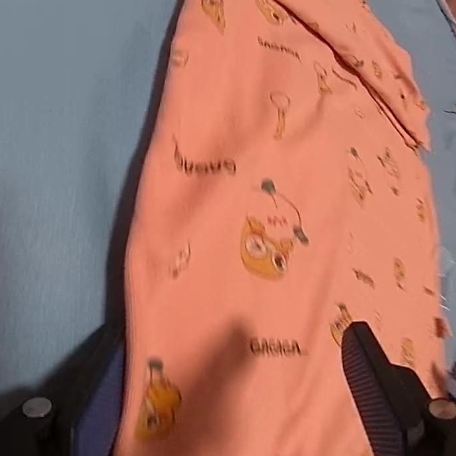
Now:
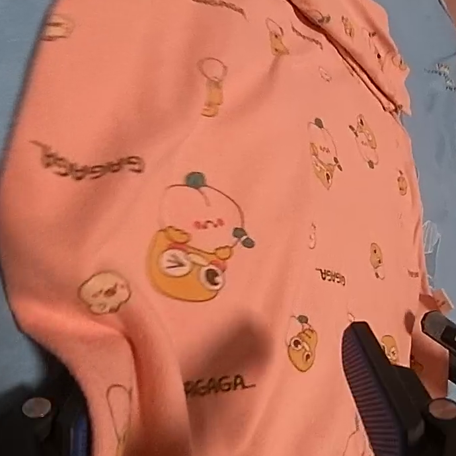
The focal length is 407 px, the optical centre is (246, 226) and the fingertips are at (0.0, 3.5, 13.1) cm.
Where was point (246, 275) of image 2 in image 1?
[302, 264]
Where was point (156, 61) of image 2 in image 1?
[240, 90]
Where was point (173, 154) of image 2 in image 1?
[254, 164]
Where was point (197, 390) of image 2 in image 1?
[267, 347]
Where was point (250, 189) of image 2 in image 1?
[305, 198]
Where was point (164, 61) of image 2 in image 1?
[245, 91]
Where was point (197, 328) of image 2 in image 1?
[269, 299]
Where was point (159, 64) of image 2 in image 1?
[242, 93]
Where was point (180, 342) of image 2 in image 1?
[257, 307]
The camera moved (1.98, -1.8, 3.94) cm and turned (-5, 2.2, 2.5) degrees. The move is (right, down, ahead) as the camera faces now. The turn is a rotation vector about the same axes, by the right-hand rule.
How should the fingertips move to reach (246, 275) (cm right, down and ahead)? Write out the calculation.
Match in image 1: (302, 264)
Lens distortion: small
Corrected for the turn = (302, 264) rotated by (5, -2.2, -2.5) degrees = (287, 226)
Shift in y = 226 - 275 = -49 px
Pixels from centre = 226 - 226 = 0 px
Depth = (focal length * move down - pixels from centre * move ahead) / shift = (407 * (-1.8) - 0 * 3.94) / (-49) = (-732.6 - 0) / (-49) = -732.6 / (-49) = 15.0 cm
Right of the camera = (x - centre x) * depth / focal length = (246 - 246) * 15.0 / 407 = 0.0 cm
Down from the camera = (y - centre y) * depth / focal length = (275 - 226) * 15.0 / 407 = 1.8 cm
Offset = (right, down, depth) - fingertips = (0.0, 1.8, 15.0) - (0.0, 3.5, 13.1) = (0.0, -1.7, 1.9) cm
Would the fingertips close on that exact spot? no
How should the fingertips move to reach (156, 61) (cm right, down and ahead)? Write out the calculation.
Match in image 1: (240, 90)
Lens distortion: too large to triangulate
Estimated depth: about 13.4 cm
Right of the camera: about -3.2 cm
Down from the camera: about -5.9 cm
Offset = (right, down, depth) - fingertips = (-3.2, -5.9, 13.4) - (0.0, 3.5, 13.1) = (-3.2, -9.4, 0.3) cm
Would the fingertips close on that exact spot? no
